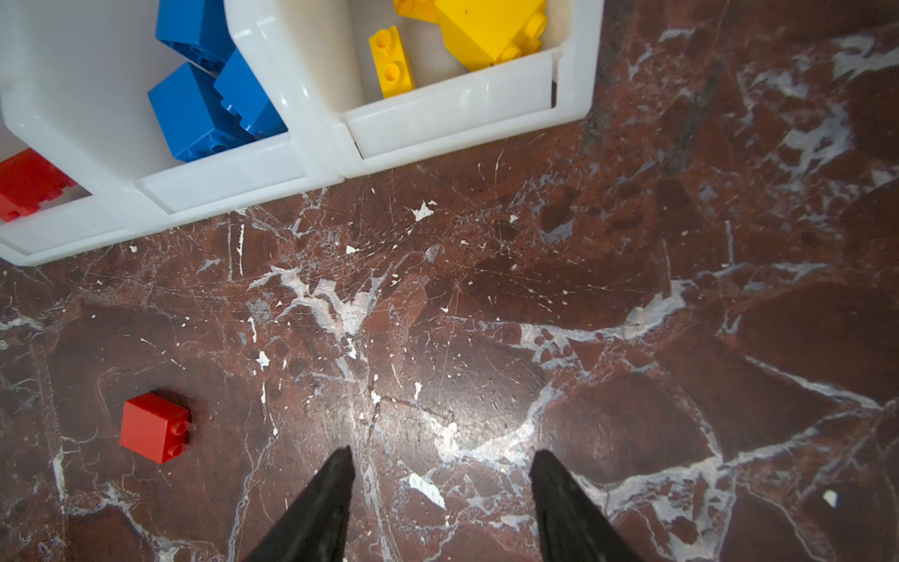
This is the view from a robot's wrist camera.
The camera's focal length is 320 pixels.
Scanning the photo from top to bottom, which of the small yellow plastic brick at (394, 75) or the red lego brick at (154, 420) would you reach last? the red lego brick
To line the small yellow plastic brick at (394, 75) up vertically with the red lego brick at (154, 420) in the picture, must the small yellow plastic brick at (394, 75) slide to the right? no
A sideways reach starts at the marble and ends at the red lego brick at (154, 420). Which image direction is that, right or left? left
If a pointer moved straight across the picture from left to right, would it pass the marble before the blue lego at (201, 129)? no
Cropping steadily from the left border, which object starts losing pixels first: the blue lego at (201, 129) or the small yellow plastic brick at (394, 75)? the blue lego
